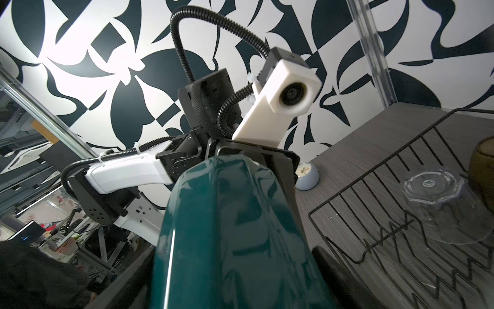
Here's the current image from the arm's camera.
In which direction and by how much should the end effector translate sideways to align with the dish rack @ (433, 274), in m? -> 0.299 right
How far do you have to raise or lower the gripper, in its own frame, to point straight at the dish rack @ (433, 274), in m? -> 0.177 down
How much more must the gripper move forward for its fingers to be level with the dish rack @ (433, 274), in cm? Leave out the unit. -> 9.2
